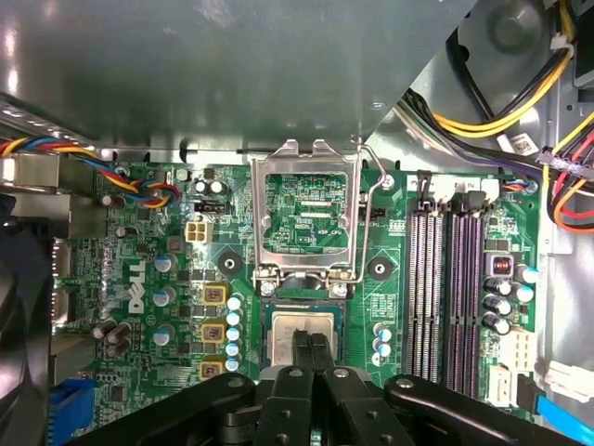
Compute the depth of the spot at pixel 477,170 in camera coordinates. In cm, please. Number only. 19.2
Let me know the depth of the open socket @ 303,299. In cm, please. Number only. 18.2
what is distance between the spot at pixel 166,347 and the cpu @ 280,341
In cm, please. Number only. 5.8
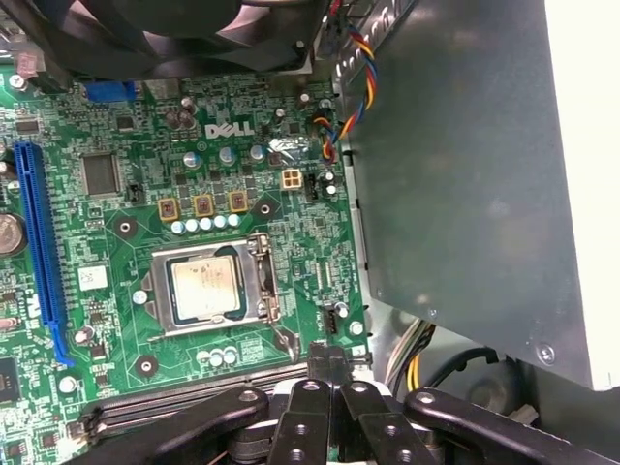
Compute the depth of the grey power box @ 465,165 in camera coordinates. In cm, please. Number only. 12.9
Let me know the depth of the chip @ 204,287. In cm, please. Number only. 20.7
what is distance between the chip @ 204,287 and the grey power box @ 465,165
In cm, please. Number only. 14.3
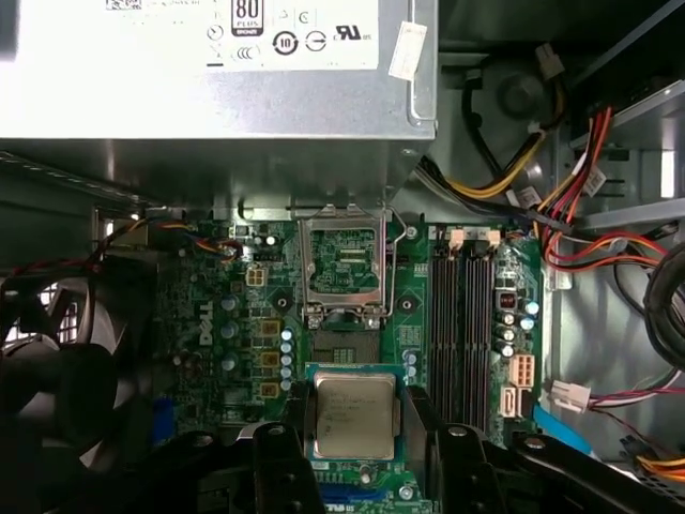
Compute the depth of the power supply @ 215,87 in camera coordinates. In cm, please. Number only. 11.4
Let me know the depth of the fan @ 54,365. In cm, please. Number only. 14.9
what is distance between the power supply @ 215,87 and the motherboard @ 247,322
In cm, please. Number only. 16.6
